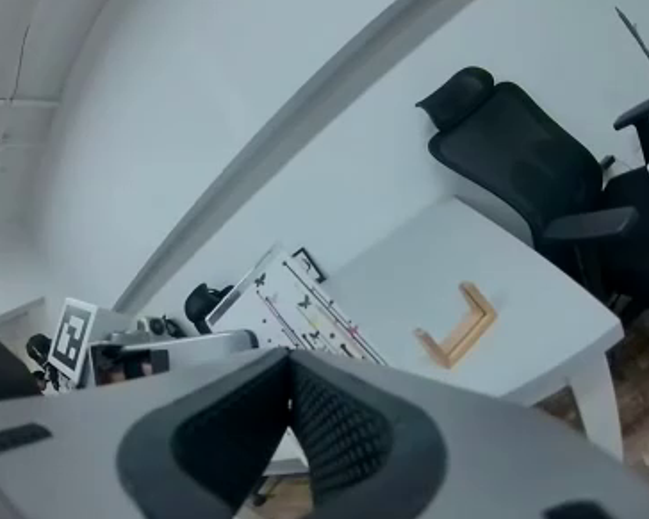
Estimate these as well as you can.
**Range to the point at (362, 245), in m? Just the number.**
1.235

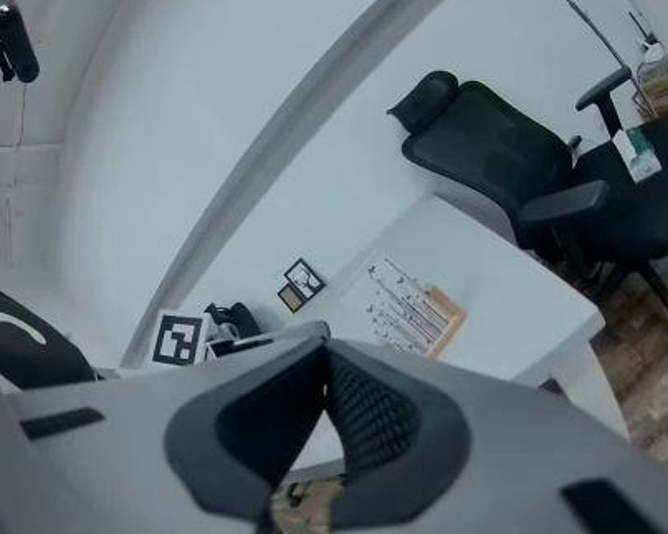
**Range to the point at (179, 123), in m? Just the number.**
1.002

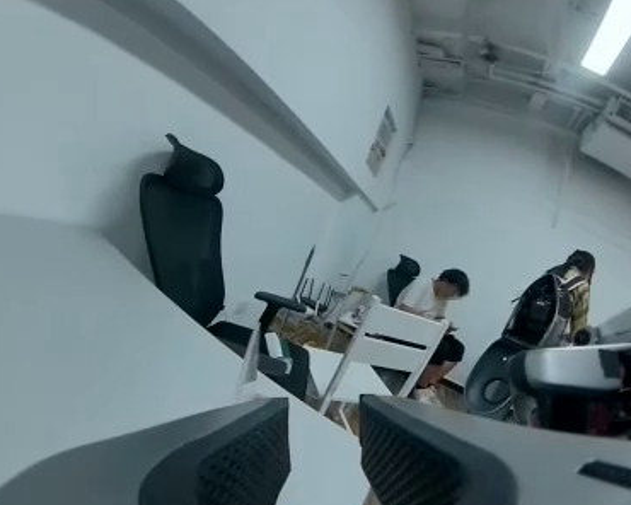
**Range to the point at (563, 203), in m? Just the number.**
1.877

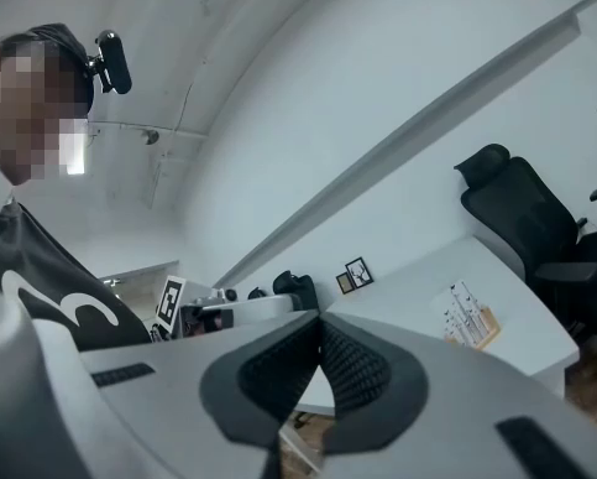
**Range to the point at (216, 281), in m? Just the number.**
2.391

